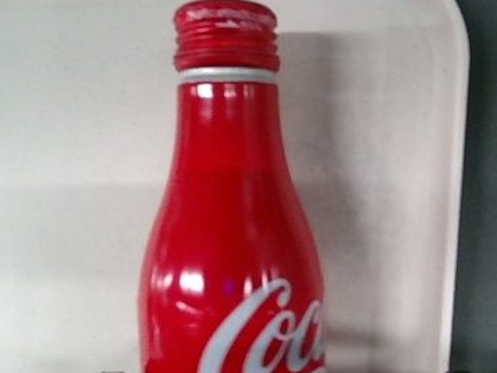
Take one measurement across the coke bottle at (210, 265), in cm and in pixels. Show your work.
True size ≈ 4.5 cm
Endpoints: (144, 267), (318, 264)
Size in pixels = √((318 - 144)² + (267 - 264)²) = 174 px
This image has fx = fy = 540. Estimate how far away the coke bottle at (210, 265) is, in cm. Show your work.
Distance = focal length × true size / size in pixels = 540 × 4.5 / 174 = 14.0 cm
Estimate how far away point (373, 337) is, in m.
0.179
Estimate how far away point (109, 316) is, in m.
0.197
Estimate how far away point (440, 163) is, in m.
0.171
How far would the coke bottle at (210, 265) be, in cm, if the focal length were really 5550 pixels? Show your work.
Distance = focal length × true size / size in pixels = 5550 × 4.5 / 174 = 143.5 cm
